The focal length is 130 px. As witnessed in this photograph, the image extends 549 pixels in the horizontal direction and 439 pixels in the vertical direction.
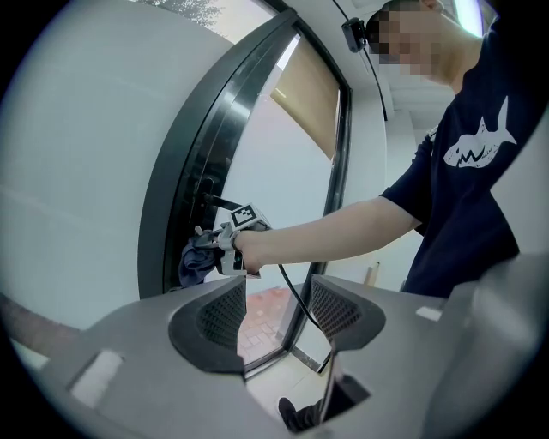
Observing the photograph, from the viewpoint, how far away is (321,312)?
0.077 m

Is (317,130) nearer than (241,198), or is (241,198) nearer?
(241,198)

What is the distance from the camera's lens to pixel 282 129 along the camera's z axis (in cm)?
50.0

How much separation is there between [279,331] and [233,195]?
1.077 meters

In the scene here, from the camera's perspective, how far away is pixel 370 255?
0.718 m

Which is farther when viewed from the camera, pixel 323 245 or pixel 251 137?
pixel 251 137

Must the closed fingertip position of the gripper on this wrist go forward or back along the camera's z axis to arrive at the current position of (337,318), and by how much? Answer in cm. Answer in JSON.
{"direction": "back", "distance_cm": 5.0}

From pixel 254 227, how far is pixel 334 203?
0.776 meters

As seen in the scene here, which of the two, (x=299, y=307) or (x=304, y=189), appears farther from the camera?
(x=299, y=307)

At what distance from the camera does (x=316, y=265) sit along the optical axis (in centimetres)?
86.8

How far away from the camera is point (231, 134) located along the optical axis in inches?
13.52

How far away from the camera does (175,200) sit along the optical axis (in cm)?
25.7

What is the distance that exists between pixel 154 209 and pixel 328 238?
1.170ft

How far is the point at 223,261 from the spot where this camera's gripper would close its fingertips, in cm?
19.8

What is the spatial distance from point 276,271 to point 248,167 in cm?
48.4

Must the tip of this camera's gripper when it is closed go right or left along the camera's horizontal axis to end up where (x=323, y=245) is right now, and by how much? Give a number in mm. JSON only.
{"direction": "right", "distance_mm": 79}

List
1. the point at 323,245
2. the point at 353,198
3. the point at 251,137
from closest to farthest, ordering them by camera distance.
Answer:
the point at 323,245
the point at 251,137
the point at 353,198

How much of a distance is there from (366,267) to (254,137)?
3.149ft

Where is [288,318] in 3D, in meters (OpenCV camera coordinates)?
(0.101, 0.785, 0.858)

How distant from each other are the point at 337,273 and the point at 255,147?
90.9 centimetres

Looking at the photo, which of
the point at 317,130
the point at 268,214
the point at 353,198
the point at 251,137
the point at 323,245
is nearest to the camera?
the point at 323,245

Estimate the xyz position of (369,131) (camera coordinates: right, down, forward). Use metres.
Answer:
(0.753, -0.699, 0.793)

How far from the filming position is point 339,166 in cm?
88.4

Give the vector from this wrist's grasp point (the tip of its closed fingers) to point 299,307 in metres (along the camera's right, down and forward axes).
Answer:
(0.177, 0.635, 0.762)

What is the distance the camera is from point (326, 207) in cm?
85.9

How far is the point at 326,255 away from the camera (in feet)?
0.756

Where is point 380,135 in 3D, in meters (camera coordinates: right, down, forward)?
(0.818, -0.644, 0.746)
